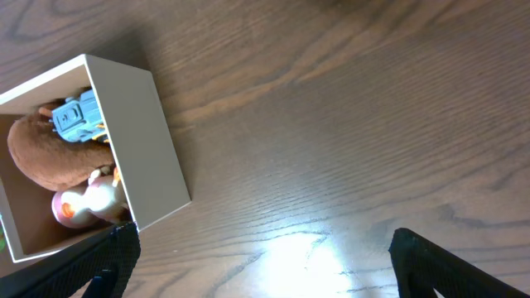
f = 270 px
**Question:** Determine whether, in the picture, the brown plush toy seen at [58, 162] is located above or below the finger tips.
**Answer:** Above

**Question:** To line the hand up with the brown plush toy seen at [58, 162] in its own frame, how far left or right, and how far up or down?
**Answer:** Left by 24.4 cm / down by 7.6 cm

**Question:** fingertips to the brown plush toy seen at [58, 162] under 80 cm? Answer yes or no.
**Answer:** Yes

